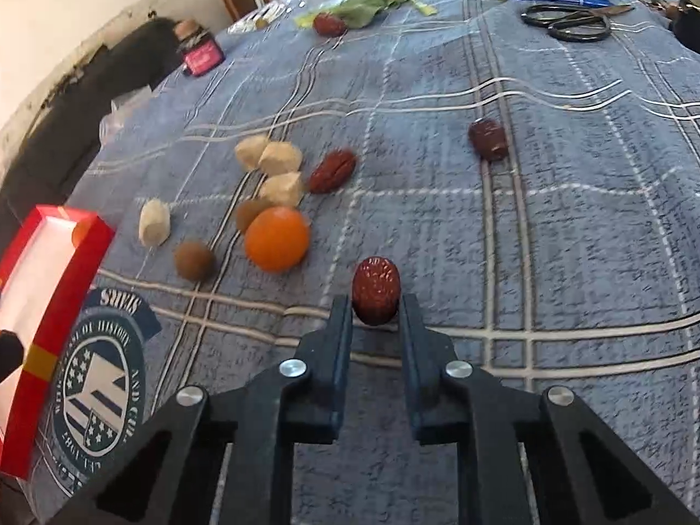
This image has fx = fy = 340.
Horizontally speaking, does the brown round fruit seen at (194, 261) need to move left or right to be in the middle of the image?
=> right
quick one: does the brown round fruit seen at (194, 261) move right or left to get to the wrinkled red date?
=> right
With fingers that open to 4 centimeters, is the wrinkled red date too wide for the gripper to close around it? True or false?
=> false
